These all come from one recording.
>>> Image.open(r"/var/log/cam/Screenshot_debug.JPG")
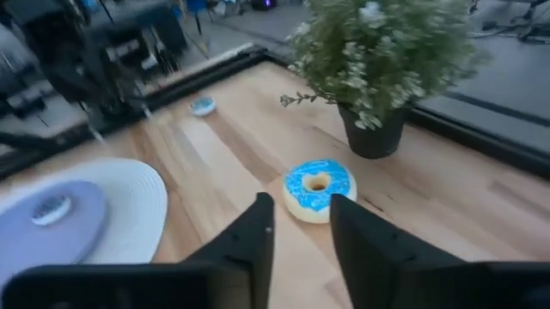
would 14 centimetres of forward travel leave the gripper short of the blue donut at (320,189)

yes

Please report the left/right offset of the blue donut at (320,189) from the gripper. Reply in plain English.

Something like 3.8 centimetres right.

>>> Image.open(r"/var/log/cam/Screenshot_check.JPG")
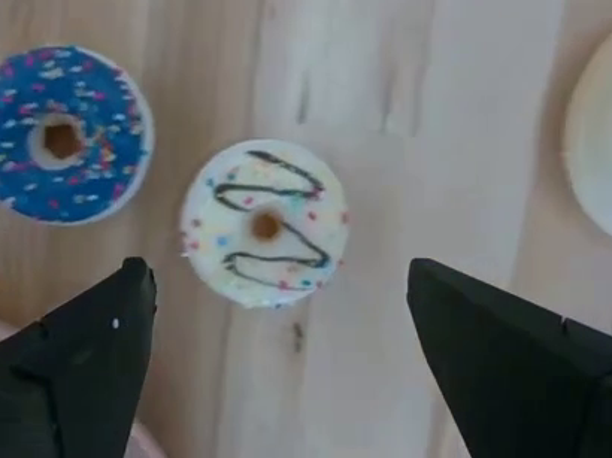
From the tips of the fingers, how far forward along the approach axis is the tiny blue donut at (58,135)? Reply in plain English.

3.1 centimetres ahead.

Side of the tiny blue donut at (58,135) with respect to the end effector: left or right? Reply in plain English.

Left for the tiny blue donut at (58,135).

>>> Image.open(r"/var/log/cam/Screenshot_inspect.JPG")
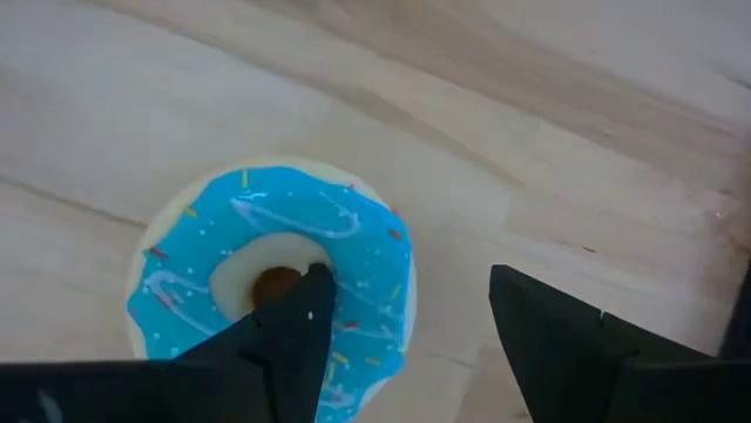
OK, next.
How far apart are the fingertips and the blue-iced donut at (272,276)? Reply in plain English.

It measures 3.9 centimetres.

